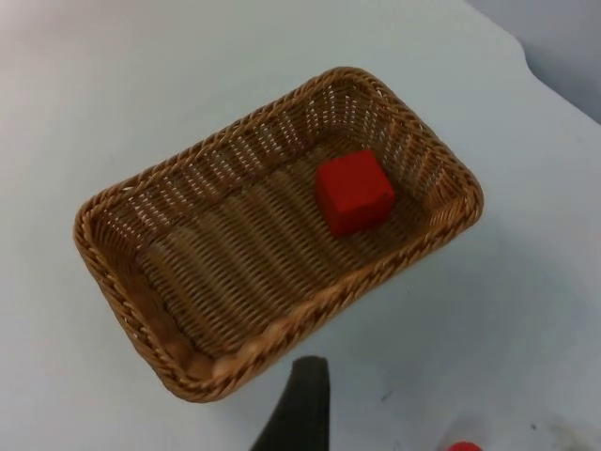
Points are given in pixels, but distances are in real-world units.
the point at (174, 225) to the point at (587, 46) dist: 452 millimetres
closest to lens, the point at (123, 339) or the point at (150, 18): the point at (123, 339)
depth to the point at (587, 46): 588 millimetres
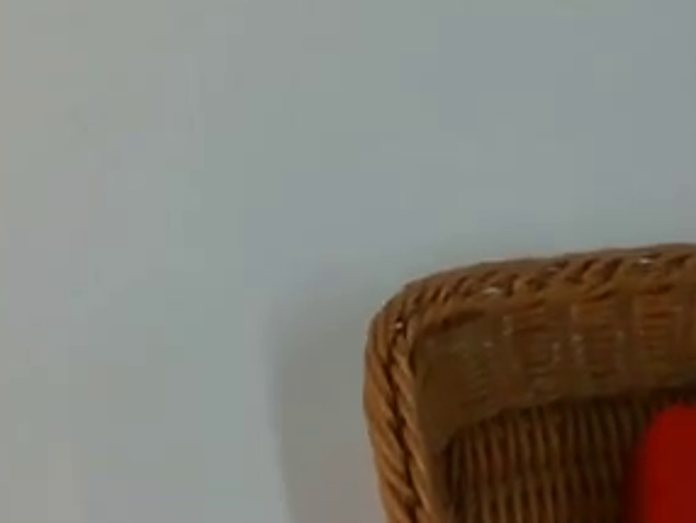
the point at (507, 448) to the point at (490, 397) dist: 18 millimetres
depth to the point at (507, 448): 496 millimetres
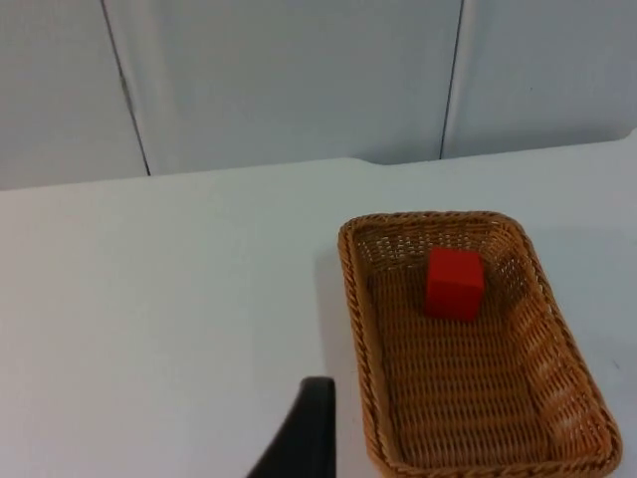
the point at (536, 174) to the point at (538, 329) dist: 308 millimetres
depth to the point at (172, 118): 759 millimetres
